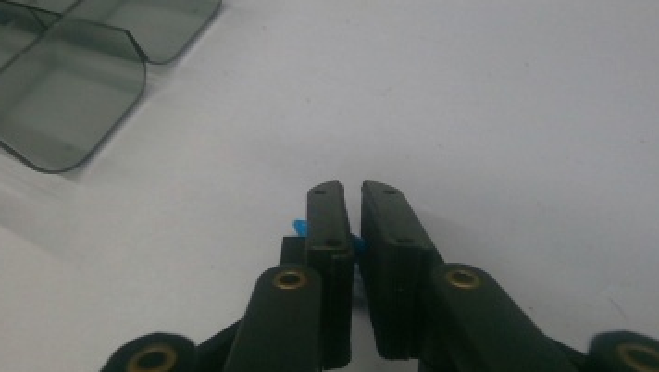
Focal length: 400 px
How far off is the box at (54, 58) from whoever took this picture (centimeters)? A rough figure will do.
~19 centimetres
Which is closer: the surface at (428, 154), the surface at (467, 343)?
the surface at (467, 343)
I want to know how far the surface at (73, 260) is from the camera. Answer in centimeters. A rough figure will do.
~13 centimetres
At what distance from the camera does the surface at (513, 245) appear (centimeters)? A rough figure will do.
~12 centimetres
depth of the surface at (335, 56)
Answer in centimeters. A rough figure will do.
~17 centimetres
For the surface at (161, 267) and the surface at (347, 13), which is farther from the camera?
the surface at (347, 13)
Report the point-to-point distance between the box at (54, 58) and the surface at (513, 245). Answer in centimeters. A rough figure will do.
~21 centimetres
